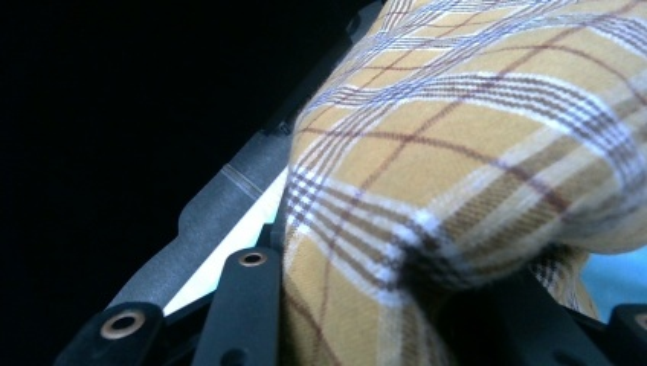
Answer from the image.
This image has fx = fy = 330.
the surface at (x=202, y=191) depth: 1.5 m
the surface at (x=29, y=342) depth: 1.1 m
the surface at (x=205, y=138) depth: 1.2 m
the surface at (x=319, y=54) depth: 1.4 m
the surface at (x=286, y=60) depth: 1.3 m
